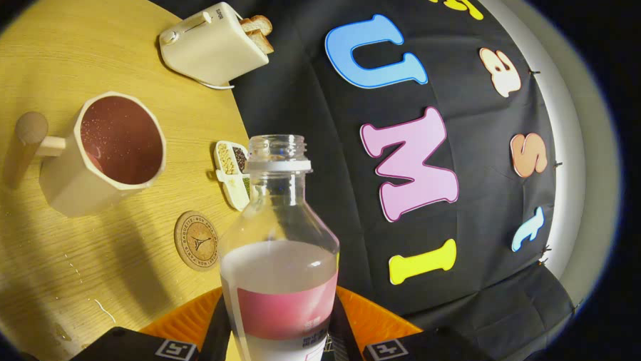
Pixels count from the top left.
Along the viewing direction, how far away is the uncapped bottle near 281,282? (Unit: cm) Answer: 8.6 centimetres
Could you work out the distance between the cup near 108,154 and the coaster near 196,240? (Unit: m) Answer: 0.165 metres
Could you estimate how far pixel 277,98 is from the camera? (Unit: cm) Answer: 70.5 centimetres
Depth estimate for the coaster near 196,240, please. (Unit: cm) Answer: 25.1 centimetres
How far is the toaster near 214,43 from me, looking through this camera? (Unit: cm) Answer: 32.4 centimetres
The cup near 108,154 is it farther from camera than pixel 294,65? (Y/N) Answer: N
